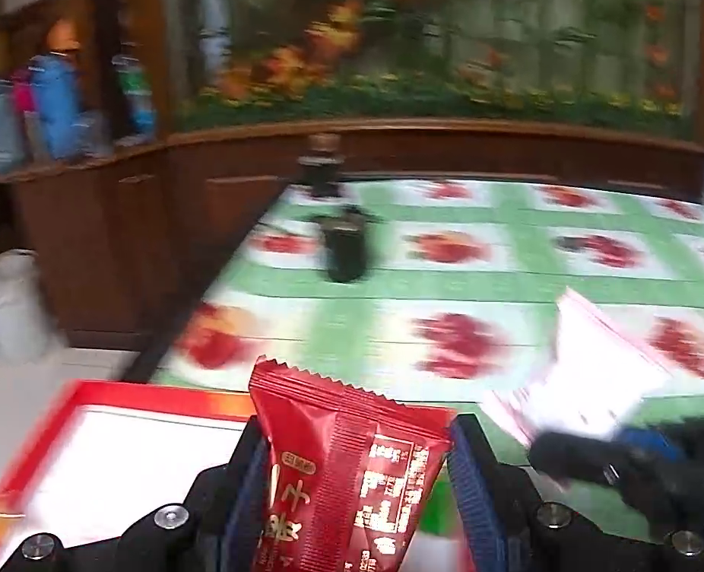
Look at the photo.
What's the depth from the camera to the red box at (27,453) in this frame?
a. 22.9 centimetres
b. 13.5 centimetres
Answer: a. 22.9 centimetres
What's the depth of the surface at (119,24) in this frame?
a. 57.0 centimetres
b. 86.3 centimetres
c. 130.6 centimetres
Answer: c. 130.6 centimetres
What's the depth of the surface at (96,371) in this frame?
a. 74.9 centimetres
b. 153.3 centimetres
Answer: b. 153.3 centimetres
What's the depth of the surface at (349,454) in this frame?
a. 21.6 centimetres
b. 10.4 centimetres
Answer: b. 10.4 centimetres
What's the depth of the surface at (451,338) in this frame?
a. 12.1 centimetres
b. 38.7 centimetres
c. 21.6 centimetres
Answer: b. 38.7 centimetres
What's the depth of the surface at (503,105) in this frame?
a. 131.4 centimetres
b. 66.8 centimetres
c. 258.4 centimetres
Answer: a. 131.4 centimetres
